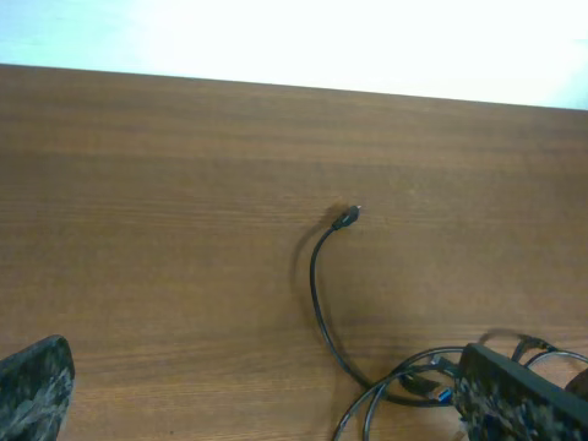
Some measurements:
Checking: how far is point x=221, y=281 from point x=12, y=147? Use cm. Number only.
31.2

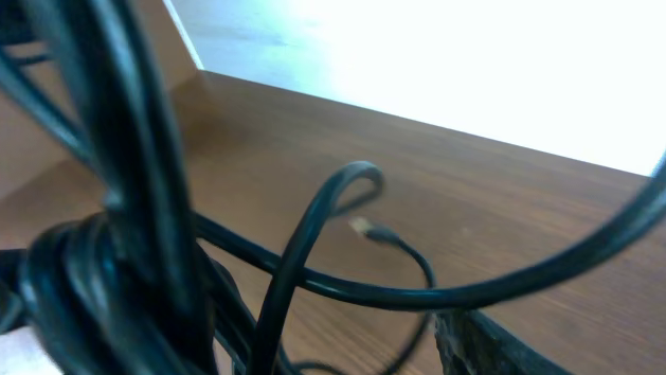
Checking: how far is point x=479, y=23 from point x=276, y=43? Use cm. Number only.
44.5

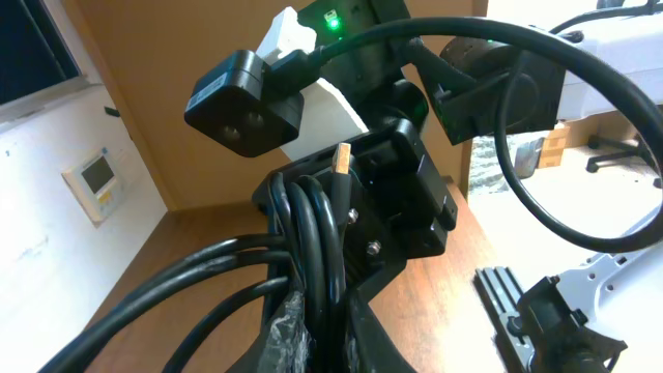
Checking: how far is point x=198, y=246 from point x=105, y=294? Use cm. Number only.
20.9

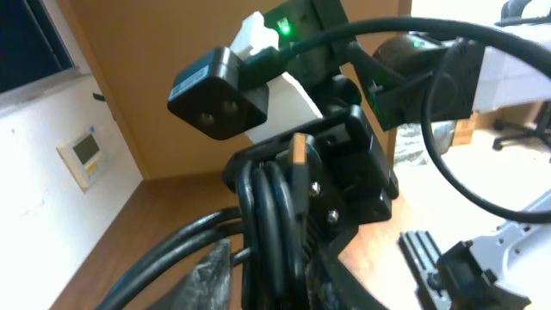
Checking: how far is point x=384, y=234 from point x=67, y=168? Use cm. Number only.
75.8

